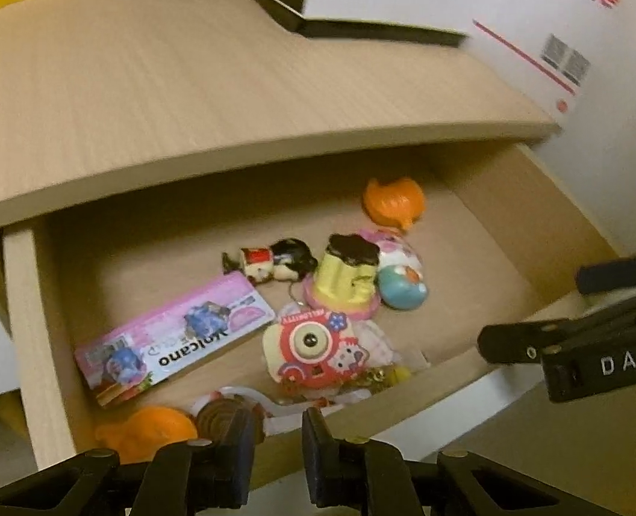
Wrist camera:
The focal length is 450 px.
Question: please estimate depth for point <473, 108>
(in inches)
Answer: 12.1 in

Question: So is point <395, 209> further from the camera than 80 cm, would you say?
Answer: nope

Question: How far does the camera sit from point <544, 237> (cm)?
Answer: 33.2 cm

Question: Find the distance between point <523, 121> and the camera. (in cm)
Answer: 31.6 cm

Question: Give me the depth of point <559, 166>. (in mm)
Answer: 349 mm

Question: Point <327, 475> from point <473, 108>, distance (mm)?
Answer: 287 mm

